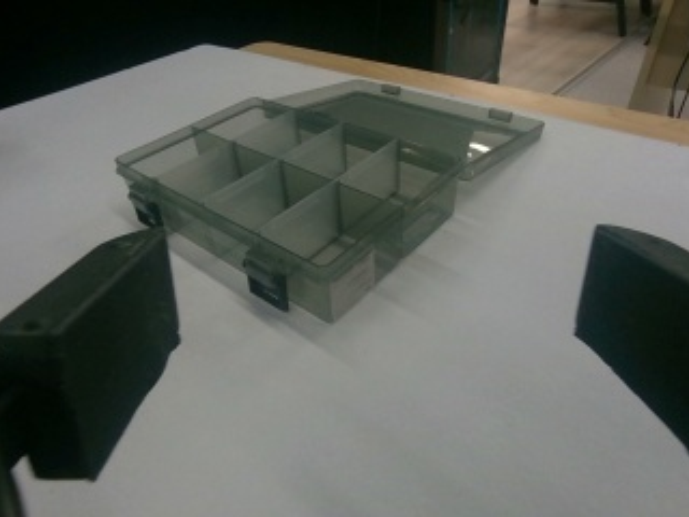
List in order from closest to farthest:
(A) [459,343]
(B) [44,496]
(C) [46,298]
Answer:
1. (C) [46,298]
2. (B) [44,496]
3. (A) [459,343]

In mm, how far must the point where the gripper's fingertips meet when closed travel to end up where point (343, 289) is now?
124

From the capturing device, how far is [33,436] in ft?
0.210

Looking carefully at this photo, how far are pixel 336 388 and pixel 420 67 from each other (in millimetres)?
1541

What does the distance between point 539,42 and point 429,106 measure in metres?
2.746

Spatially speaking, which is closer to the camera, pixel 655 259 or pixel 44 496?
pixel 655 259

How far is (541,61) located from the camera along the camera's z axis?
8.029 feet

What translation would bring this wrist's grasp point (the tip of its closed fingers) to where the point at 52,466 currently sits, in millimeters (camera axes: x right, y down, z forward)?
(-50, 23, -47)

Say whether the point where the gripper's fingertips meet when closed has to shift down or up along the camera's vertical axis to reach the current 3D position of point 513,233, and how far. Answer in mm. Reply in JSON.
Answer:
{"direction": "up", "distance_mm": 22}

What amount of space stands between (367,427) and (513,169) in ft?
0.785

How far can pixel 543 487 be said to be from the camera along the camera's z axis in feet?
0.579

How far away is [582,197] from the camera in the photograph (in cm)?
32.0

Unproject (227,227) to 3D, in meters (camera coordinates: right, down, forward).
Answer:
(-0.064, -0.017, 0.256)

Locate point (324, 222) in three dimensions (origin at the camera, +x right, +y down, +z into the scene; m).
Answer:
(-0.012, -0.022, 0.284)

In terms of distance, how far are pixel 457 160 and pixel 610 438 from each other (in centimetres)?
16.7

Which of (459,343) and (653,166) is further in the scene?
(653,166)

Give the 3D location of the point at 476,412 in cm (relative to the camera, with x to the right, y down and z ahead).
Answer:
(5.7, 6.7, 20.3)

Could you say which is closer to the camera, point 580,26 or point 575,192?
point 575,192

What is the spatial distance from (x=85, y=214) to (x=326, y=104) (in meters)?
0.234

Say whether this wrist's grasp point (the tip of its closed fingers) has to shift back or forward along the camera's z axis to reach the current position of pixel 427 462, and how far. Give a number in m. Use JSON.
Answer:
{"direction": "forward", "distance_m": 0.075}

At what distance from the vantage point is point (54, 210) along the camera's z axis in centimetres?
34.9

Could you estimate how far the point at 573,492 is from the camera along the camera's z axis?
0.175 m

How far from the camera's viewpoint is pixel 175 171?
301mm

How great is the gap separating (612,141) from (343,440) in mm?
327

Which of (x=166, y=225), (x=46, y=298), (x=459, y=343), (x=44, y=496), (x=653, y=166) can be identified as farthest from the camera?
(x=653, y=166)

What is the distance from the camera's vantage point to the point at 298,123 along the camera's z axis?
0.369m

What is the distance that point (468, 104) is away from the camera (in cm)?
42.8
